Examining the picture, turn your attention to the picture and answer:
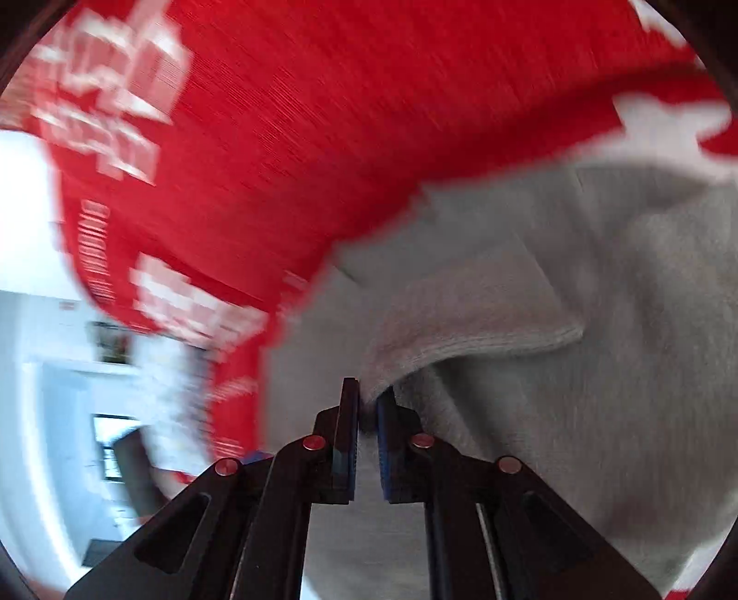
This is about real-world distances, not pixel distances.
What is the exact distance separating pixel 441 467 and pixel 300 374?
0.260 metres

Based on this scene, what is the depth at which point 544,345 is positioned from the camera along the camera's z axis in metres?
0.132

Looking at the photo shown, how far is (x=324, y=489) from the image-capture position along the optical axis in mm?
66

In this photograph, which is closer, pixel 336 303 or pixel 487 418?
pixel 487 418

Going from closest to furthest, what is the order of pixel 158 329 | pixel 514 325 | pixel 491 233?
pixel 514 325
pixel 491 233
pixel 158 329

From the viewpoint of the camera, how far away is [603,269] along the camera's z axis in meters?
0.115

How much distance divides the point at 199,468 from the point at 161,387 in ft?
0.879

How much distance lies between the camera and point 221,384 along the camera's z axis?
2.290 ft

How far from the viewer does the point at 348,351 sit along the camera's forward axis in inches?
10.11

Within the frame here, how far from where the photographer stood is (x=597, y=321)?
11.6 cm

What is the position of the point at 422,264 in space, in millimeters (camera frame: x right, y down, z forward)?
(48, -40, 221)

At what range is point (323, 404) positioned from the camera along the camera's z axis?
0.877 feet

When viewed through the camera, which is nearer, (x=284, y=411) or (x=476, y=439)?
(x=476, y=439)

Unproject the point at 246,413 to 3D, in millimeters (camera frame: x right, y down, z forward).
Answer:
(-242, 209, 543)

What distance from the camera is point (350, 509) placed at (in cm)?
21.1

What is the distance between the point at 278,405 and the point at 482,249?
282 mm

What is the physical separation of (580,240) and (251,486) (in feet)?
0.641

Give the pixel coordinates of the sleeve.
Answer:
(466, 314)
